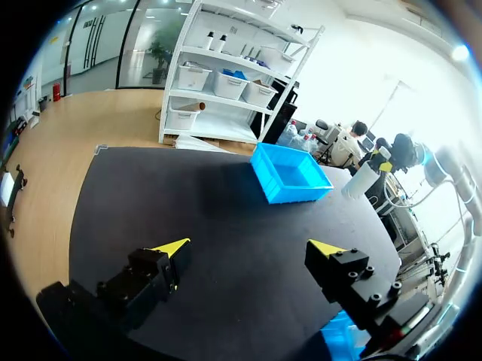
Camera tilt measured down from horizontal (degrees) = 41°
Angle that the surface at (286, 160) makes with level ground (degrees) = 83°
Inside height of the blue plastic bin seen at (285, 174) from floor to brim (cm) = 6.6 centimeters
